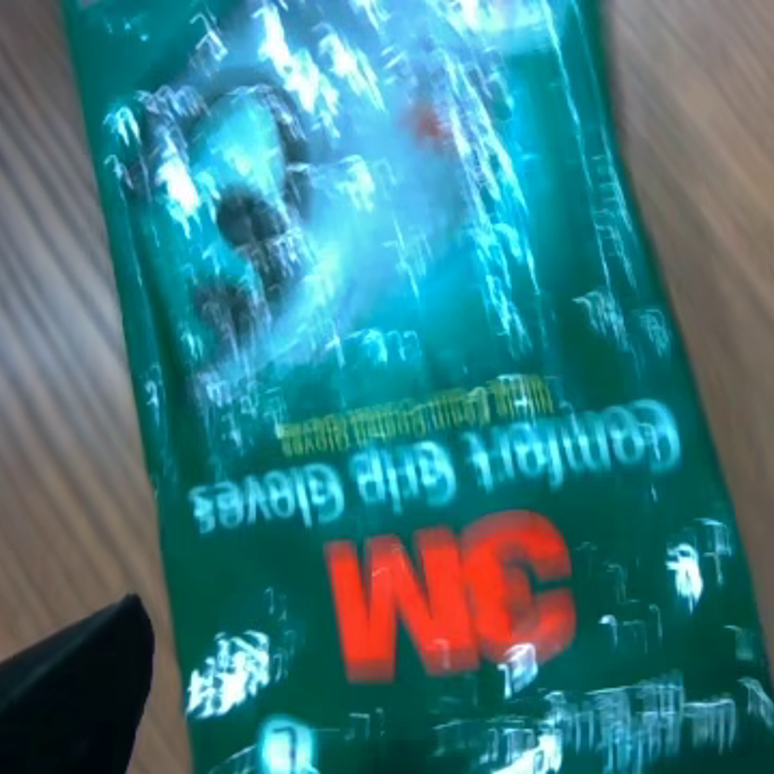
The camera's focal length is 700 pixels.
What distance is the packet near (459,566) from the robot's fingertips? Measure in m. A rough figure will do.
The gap is 0.06 m.
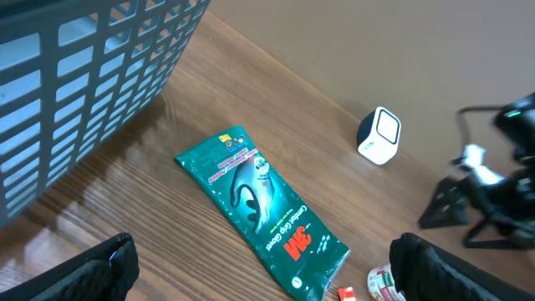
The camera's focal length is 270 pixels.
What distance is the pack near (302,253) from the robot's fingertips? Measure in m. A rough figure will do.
The gap is 0.34 m.
